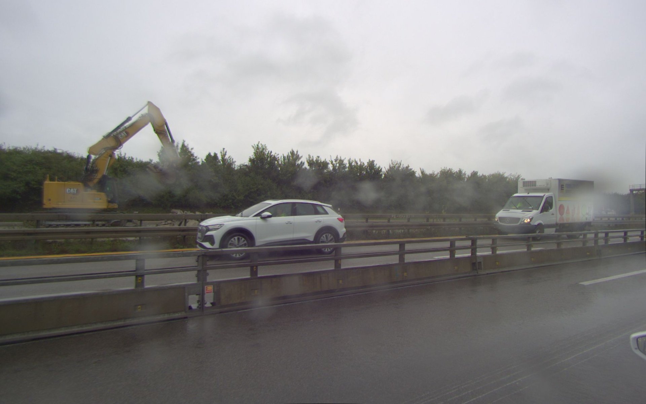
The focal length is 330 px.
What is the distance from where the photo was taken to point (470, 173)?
196ft

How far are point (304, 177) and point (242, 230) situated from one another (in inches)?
1361

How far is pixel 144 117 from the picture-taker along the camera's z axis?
73.8ft

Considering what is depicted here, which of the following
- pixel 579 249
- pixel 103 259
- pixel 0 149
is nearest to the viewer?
pixel 103 259

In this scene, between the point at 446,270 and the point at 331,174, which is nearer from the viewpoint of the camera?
the point at 446,270

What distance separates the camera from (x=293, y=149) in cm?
4293

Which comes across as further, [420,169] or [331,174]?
[420,169]

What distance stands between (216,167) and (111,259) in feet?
99.5

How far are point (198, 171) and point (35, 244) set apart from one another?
2860cm

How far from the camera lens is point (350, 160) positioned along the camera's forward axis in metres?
46.4

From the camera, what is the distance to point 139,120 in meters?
22.4

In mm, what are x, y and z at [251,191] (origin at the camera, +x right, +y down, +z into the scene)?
(-8604, -1471, 38418)

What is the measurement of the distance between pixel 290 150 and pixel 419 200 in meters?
21.9

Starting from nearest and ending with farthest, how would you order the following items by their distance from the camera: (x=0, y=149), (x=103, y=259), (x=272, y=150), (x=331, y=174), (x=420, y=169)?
(x=103, y=259) < (x=0, y=149) < (x=272, y=150) < (x=331, y=174) < (x=420, y=169)

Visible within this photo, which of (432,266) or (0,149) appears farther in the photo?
(0,149)

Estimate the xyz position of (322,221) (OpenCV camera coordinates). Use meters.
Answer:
(-0.08, 0.49, 10.11)

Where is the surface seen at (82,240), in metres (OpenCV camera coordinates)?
(-7.50, 1.07, 10.23)

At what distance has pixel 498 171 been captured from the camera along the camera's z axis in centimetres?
6356

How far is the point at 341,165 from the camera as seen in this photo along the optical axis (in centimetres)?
4632

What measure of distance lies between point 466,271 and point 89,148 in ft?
77.0

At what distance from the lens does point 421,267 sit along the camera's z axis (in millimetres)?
6809

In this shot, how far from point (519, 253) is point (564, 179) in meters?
11.6

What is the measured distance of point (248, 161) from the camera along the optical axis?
1603 inches
